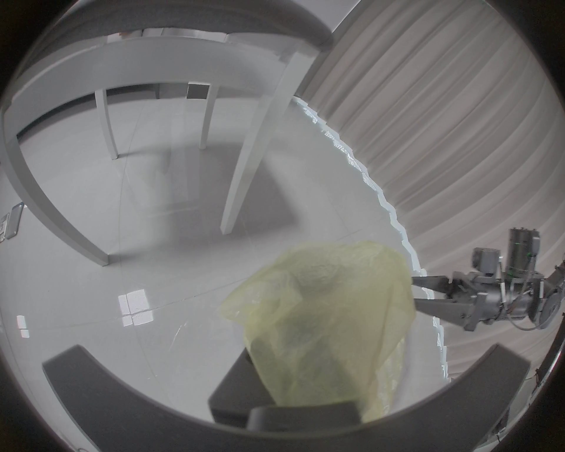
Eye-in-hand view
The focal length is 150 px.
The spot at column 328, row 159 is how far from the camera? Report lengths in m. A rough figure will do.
0.96 meters

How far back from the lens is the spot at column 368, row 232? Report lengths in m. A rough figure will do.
0.76 meters

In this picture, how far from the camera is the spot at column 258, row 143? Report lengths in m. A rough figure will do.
0.19 meters

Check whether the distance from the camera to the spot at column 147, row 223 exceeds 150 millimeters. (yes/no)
Yes

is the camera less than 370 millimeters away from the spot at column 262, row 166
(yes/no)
No

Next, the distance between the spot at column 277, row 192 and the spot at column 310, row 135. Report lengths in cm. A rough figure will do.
76 centimeters

